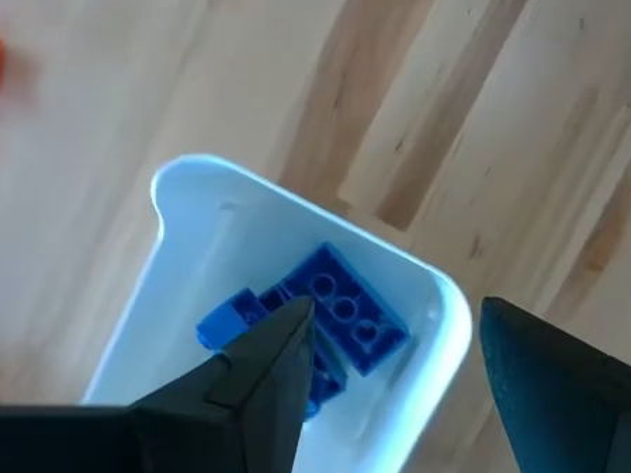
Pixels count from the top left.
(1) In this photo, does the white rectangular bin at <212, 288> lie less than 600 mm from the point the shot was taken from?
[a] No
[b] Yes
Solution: b
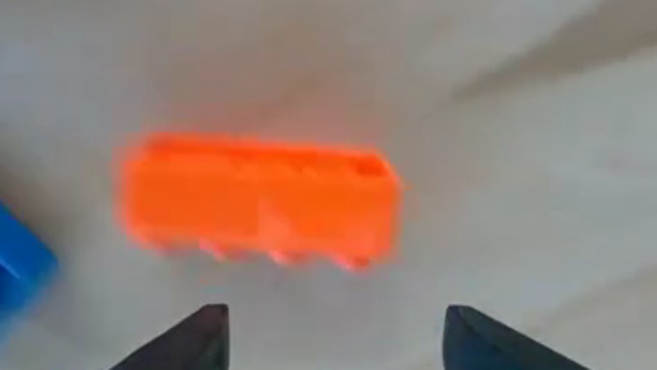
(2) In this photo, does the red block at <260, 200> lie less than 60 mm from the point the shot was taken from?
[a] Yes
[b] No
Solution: b
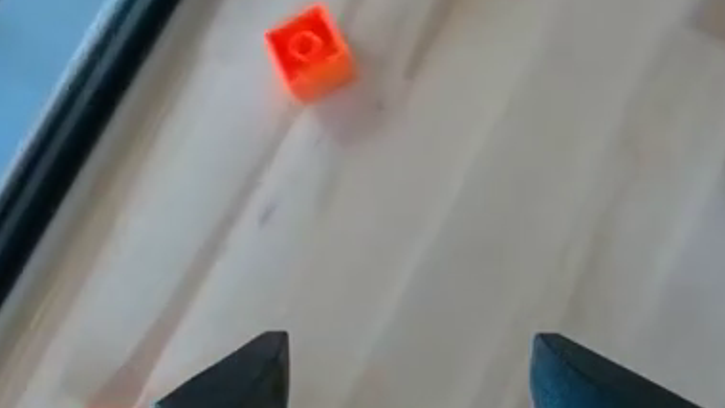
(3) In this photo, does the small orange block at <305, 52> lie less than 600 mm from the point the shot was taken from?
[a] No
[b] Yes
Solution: b
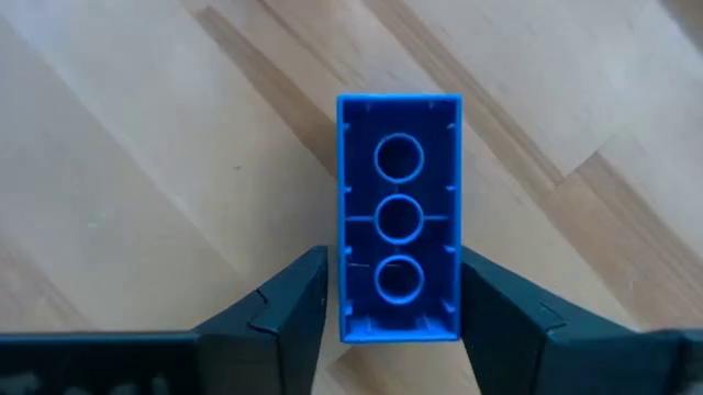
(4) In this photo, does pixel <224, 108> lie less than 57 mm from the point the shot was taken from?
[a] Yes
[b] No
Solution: b
